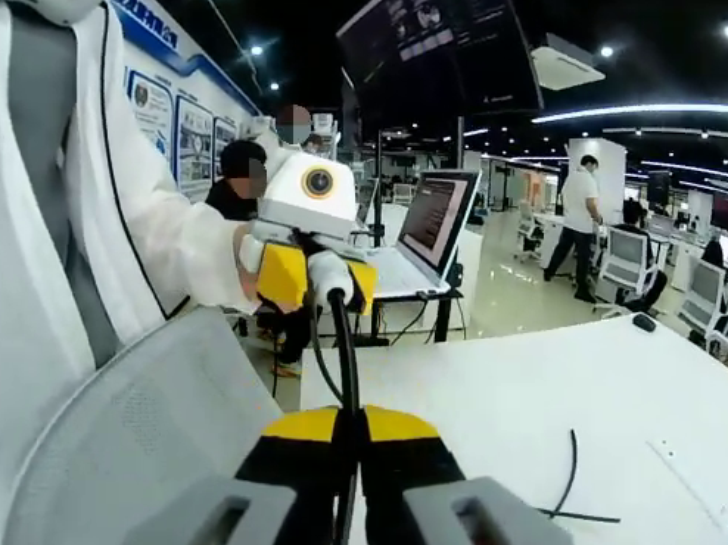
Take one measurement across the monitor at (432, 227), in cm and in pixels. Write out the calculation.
True size ≈ 21.7 cm
Edges: (421, 259), (453, 170)
Size in the image = √((453 - 421)² + (259 - 170)²) = 95 px
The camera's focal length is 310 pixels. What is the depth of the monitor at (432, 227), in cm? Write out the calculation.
Depth = focal length × true size / size in the image = 310 × 21.7 / 95 = 70.8 cm
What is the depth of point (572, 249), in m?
3.479
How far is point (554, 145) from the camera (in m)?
4.785
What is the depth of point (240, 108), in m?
3.560
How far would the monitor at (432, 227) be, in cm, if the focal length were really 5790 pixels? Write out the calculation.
Depth = focal length × true size / size in the image = 5790 × 21.7 / 95 = 1322.6 cm
